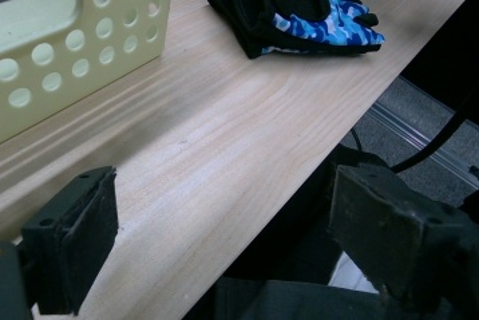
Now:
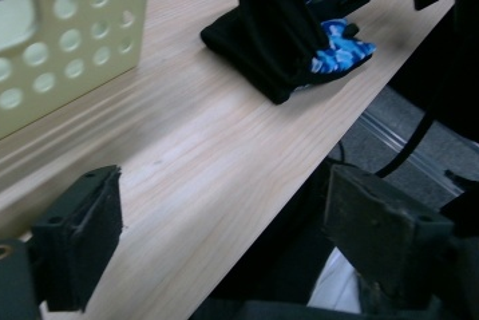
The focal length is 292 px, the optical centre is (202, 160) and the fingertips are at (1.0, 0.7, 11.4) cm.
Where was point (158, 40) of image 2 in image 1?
[180, 31]
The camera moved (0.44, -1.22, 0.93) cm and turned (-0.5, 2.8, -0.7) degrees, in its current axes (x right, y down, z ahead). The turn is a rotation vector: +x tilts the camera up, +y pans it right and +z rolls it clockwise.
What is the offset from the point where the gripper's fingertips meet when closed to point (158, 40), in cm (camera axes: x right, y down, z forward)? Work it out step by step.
Match in image 1: (180, 31)
Lens distortion: small
Without the rotation = (180, 31) rotated by (0.5, -2.8, 0.7) degrees = (167, 27)
Disparity in y = 27 - 40 = -13 px
Pixels from centre = 27 - 160 = -133 px
Depth = (focal length * move down - pixels from centre * move ahead) / disparity = (292 * (-1.22) - (-133) * 0.93) / (-13) = (-356.24 - (-123.69)) / (-13) = -232.55 / (-13) = 17.9 cm
Right of the camera = (x - centre x) * depth / focal length = (158 - 202) * 17.9 / 292 = -2.7 cm
Down from the camera = (y - centre y) * depth / focal length = (40 - 160) * 17.9 / 292 = -7.4 cm
From the fingertips = (right, down, depth) - fingertips = (-2.7, -7.4, 17.9) - (1.0, 0.7, 11.4) = (-3.7, -8.1, 6.5) cm
Is that point where the fingertips would close? no
